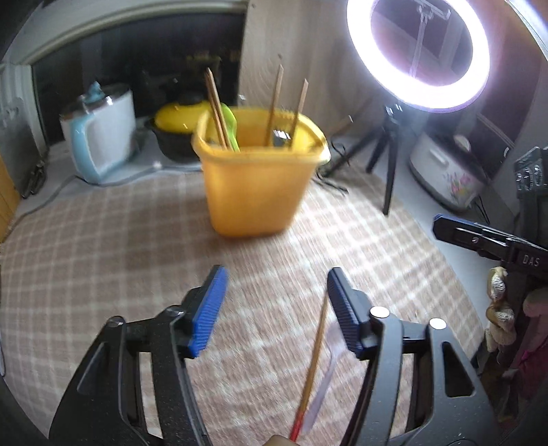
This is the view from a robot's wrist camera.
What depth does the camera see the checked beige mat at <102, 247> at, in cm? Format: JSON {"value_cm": 22.7}
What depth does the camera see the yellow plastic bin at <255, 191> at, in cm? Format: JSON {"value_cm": 22.0}
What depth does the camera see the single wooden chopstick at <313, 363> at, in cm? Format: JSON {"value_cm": 18.9}
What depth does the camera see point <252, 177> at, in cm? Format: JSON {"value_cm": 20.2}
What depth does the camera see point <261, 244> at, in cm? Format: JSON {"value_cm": 28.8}
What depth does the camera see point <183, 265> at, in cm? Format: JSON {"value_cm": 24.4}
